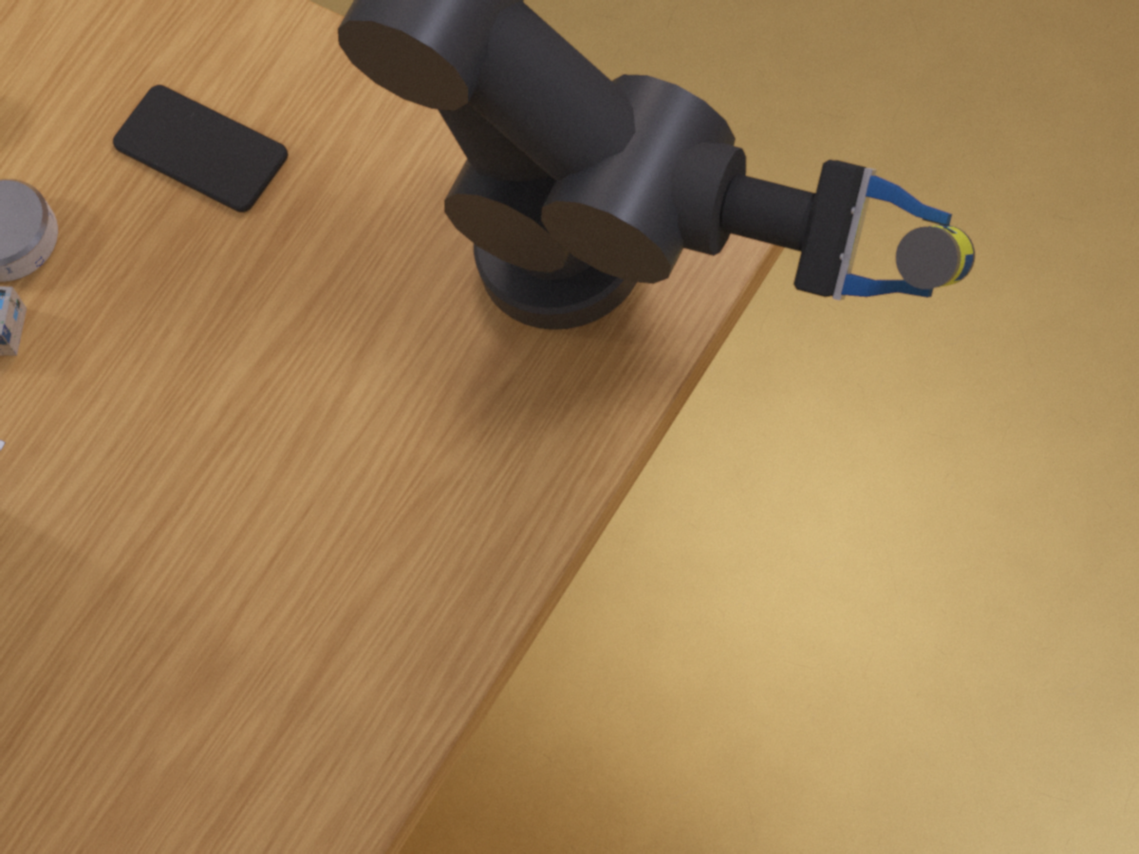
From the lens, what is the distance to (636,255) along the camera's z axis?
6.988 feet

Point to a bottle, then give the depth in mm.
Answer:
(935, 256), 2038 mm

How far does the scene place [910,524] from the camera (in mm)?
3090

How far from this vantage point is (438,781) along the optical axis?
7.351ft

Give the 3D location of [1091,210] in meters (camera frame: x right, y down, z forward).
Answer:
(0.575, -0.239, 3.218)

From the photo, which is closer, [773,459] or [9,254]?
[9,254]

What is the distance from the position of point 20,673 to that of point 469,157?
1.795 ft

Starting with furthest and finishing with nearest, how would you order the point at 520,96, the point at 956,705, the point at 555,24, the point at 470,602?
the point at 555,24
the point at 956,705
the point at 470,602
the point at 520,96

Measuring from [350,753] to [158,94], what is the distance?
635 mm

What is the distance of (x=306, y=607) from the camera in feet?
7.55

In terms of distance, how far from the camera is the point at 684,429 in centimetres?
317.8

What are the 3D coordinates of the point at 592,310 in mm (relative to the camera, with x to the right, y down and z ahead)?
(19, -94, 2351)

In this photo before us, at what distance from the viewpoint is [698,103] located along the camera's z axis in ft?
6.96

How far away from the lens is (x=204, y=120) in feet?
8.21

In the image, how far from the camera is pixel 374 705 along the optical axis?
2256mm

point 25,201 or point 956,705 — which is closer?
point 25,201

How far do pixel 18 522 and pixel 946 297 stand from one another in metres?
1.21

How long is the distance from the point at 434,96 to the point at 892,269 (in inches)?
47.82
